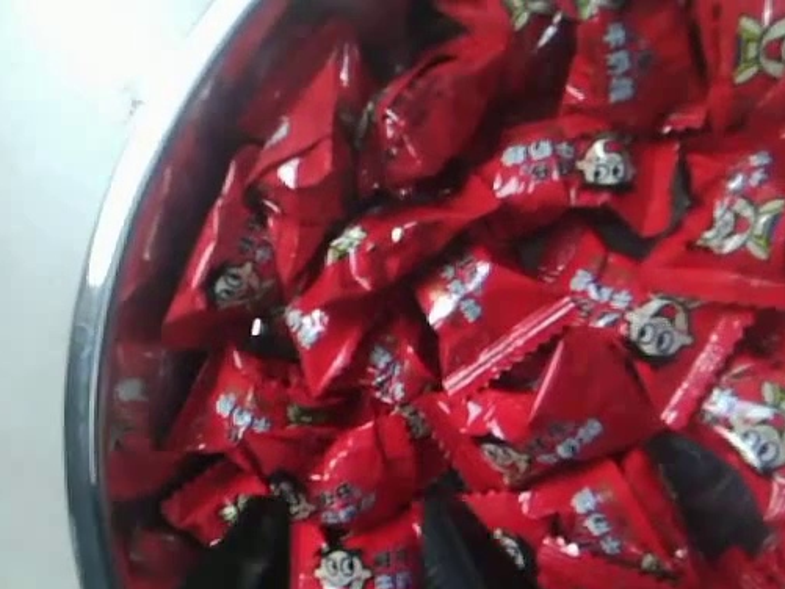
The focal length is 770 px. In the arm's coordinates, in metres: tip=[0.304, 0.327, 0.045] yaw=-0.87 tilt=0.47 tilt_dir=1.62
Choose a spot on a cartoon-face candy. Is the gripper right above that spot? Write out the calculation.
Cartoon-face candy: pixel (771, 47)
Where the gripper would land: (438, 477)
Error right in the image ~ 0.057 m
Error up in the image ~ 0.081 m
Image right, in the arm's axes = (cos(yaw), sin(yaw)) = (cos(-0.87), sin(-0.87)) = (0.645, -0.764)
Image up, in the arm's axes = (-sin(yaw), cos(yaw)) = (0.764, 0.645)
Move = error right * image right + error up * image up = 0.057 * (0.645, -0.764) + 0.081 * (0.764, 0.645) = (0.099, 0.009) m
New position = tip + move = (0.304, 0.327) + (0.099, 0.009) = (0.403, 0.336) m
Distance to move = sqrt(0.099**2 + 0.009**2) = 0.099 m
Lined up (within 0.02 m)? 0.099 >= 0.02, so no
